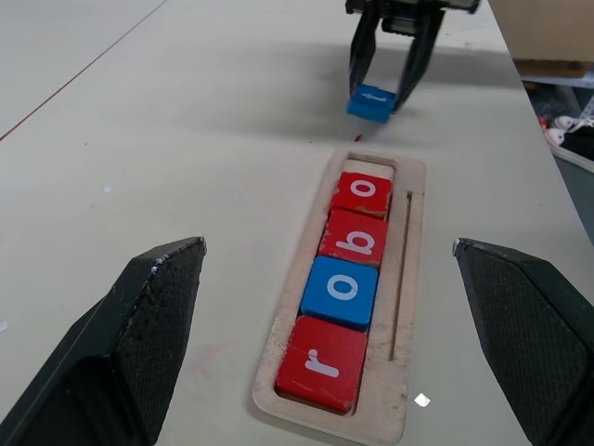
[request] Tell me whether the wooden tray seen at (409, 306) is closer to the camera than the spot at (62, 96). (Y/N)
[reply] Y
[request] What's the depth of the spot at (260, 163) in this frame (cm)?
[reply] approx. 24.2 cm
[request] the depth at the spot at (335, 284) (cm)?
[reply] approx. 17.2 cm
[request] Which is farther out, the spot at (242, 348) or the spot at (225, 229)?
[reply] the spot at (225, 229)
[request] Which sits further from the lens, the spot at (293, 263) or the spot at (368, 385)?
[reply] the spot at (293, 263)
